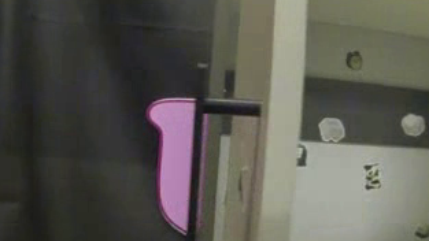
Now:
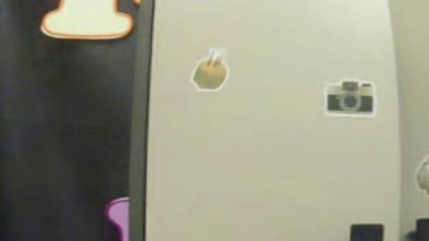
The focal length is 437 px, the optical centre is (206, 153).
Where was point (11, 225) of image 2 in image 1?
[45, 129]
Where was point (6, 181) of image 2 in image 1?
[43, 83]
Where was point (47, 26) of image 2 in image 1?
out of view
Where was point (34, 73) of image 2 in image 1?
out of view
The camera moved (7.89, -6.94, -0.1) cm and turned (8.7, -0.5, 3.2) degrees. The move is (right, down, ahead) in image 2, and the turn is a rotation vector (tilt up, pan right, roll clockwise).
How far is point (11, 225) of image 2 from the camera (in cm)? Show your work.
In image 1: (45, 129)
Lens distortion: too large to triangulate
Depth by eye ≈ 72.9 cm
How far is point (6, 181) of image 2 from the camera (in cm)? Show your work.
In image 1: (43, 83)
Lens distortion: too large to triangulate
Depth by eye ≈ 73.3 cm
